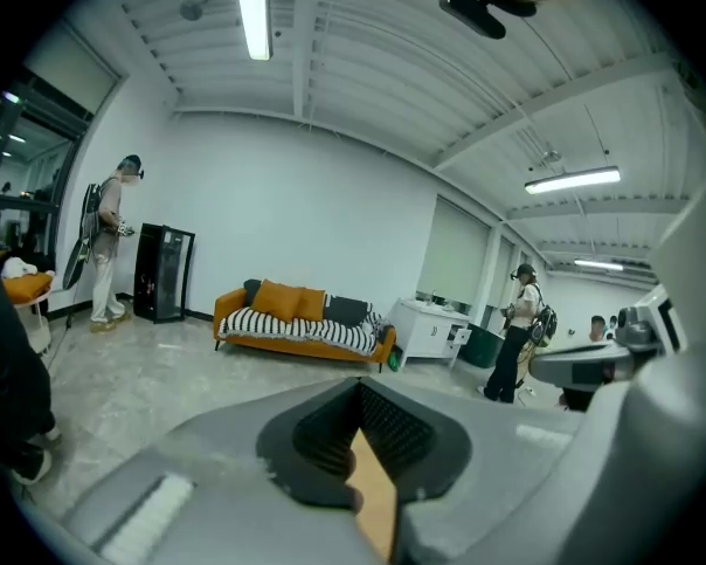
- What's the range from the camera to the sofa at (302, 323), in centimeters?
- 147.0 cm
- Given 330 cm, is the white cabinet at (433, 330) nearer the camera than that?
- Yes
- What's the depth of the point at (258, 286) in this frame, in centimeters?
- 160.9 cm
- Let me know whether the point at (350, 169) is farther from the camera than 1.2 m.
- Yes
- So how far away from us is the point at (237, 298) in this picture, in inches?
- 54.5 in
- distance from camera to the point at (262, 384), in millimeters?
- 1035 mm
